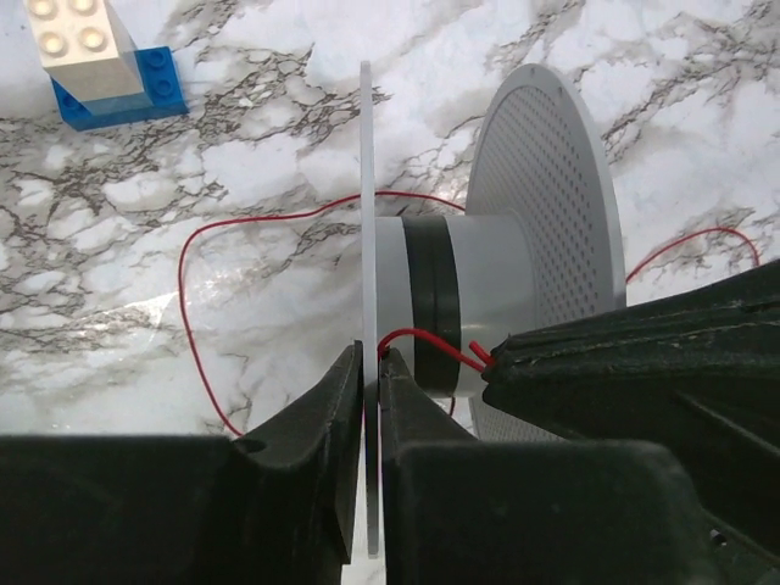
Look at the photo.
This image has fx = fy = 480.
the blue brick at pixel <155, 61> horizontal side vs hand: Left.
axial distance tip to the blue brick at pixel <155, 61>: 0.191 metres.
